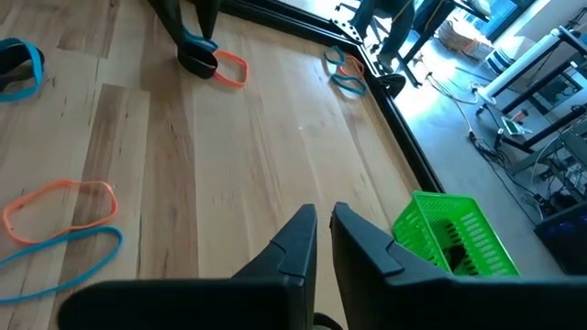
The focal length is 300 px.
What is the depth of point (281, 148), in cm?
35.4
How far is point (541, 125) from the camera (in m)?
3.334
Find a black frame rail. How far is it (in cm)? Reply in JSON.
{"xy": [280, 21], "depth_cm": 52.4}
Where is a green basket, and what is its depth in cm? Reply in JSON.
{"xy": [441, 224], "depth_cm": 38.6}
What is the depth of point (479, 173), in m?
2.405
